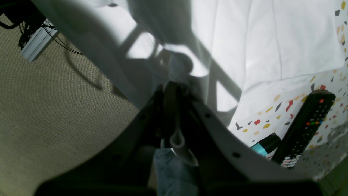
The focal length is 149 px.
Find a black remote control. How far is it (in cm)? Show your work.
Location: (304, 128)
Opposite edges: (293, 120), (314, 134)
Size in the image = √((314 - 293)² + (134 - 120)²) = 25 px
Physical size ≈ 4.4 cm
Depth = focal length · physical size / size in the image = 149 · 4.4 / 25 = 26.2 cm
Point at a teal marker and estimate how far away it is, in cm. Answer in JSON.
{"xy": [265, 145], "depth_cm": 24.3}
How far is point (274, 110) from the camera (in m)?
0.24
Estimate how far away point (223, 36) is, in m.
0.16
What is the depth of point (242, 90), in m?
0.20
